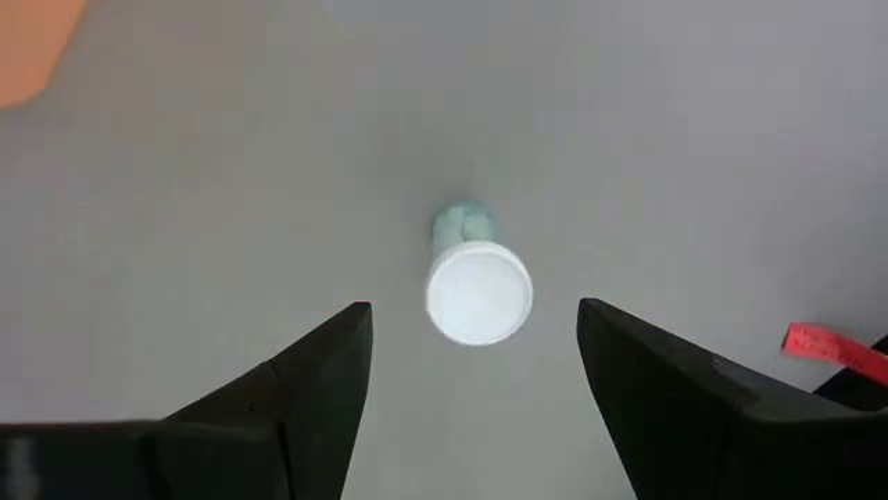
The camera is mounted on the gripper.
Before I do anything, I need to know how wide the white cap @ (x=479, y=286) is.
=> 2.8 cm
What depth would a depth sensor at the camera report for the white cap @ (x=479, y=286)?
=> 12.0 cm
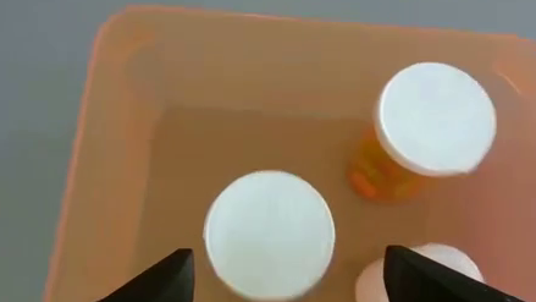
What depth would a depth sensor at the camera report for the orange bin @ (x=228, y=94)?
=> 20.4 cm
